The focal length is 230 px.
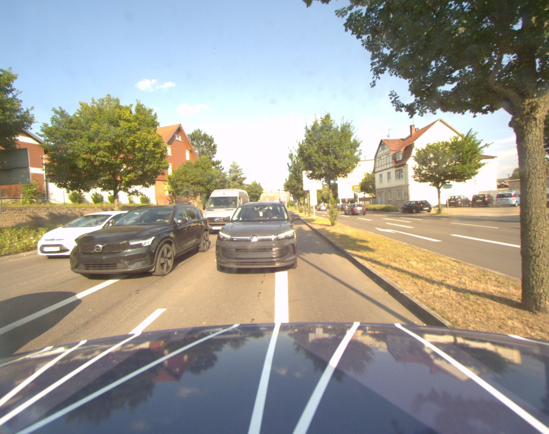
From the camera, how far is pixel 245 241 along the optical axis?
15.9ft

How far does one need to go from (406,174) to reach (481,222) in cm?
1959

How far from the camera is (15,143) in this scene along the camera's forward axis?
9.37 m

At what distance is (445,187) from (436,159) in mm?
2685

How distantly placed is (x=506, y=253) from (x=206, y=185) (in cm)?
2395

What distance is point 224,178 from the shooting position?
42.1m

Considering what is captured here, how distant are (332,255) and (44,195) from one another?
2629cm

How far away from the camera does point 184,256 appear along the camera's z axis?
6438 millimetres

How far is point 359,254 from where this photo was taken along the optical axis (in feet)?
21.6

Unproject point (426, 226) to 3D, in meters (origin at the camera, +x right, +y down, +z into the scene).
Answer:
(9.12, 0.58, 13.82)

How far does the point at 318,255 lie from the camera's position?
740cm

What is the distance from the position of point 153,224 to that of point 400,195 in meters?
35.9

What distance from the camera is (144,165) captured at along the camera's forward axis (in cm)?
1544

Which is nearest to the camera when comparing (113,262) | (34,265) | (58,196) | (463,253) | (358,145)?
(113,262)

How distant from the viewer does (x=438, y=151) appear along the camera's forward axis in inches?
805

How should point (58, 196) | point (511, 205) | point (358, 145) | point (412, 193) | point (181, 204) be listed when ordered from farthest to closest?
point (181, 204)
point (412, 193)
point (511, 205)
point (58, 196)
point (358, 145)

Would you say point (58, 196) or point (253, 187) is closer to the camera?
point (58, 196)

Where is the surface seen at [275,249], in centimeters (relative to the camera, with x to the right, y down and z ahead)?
(2, 65, 474)

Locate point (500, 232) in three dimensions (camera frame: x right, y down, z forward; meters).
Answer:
(10.58, 0.72, 10.76)

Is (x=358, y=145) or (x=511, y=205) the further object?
(x=511, y=205)

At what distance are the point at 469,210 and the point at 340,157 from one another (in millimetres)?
21611

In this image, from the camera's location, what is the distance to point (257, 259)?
4.75 metres
